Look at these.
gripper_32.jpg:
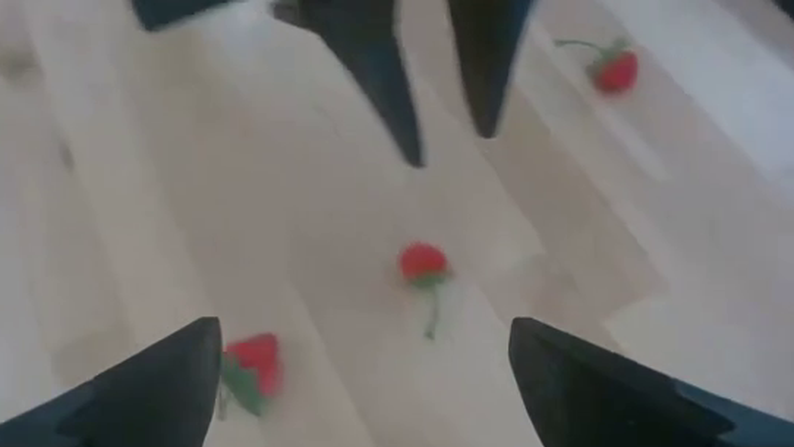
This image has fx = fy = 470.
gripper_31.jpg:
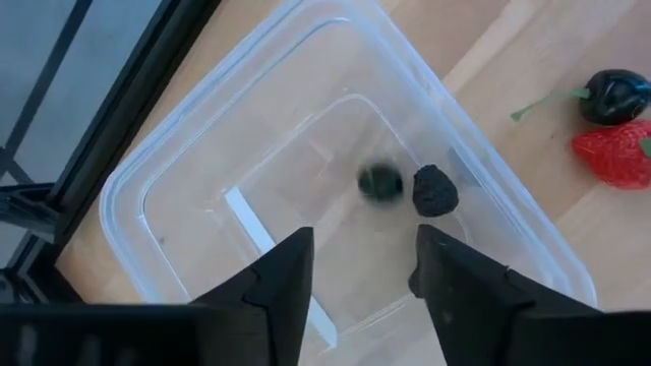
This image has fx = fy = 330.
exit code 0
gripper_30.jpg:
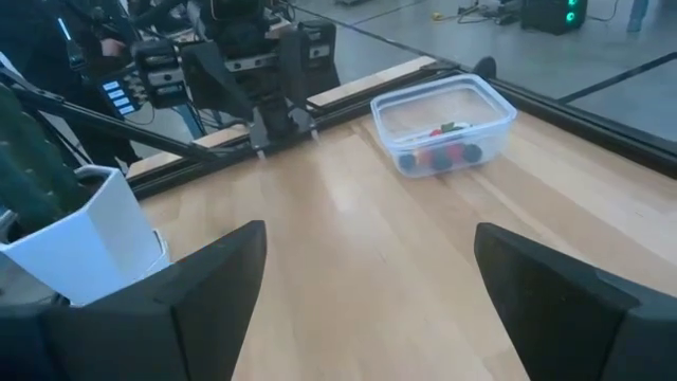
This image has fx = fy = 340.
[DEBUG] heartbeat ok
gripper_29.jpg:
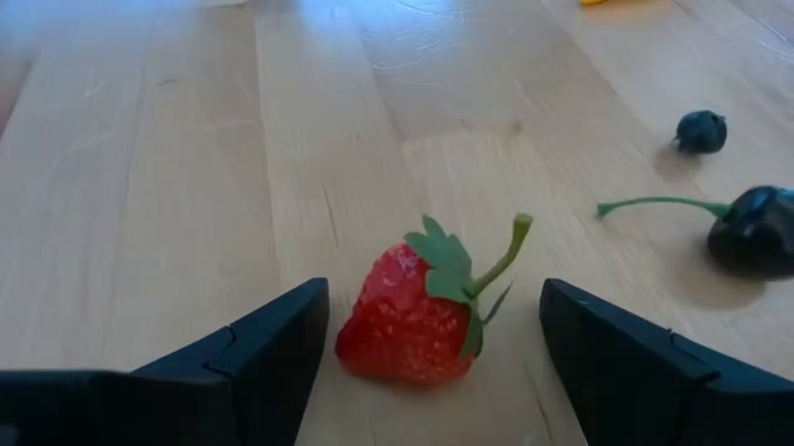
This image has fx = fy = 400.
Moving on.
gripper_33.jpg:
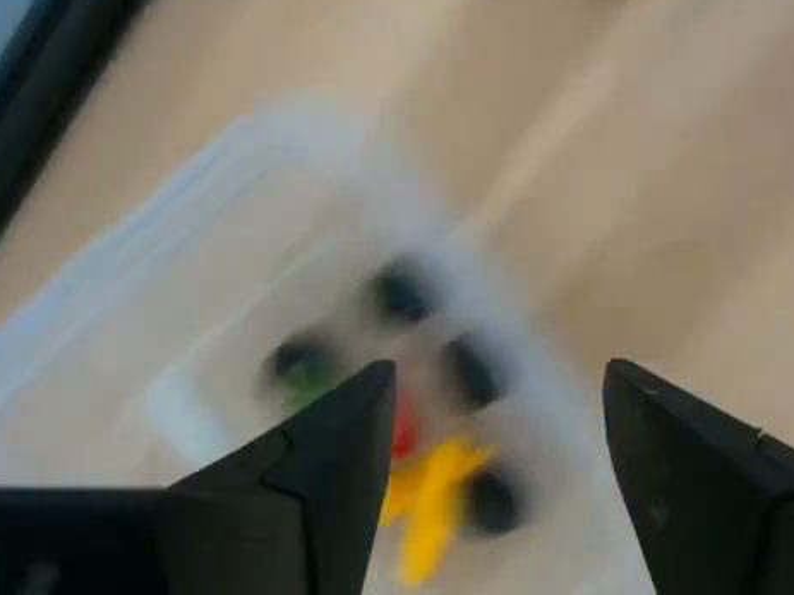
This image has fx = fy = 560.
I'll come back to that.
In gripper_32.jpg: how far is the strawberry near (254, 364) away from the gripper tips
From the end effector fingertips to the strawberry near (254, 364) it is 13.5 cm.

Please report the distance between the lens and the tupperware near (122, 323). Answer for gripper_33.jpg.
The tupperware near (122, 323) has a depth from the camera of 21.8 cm.

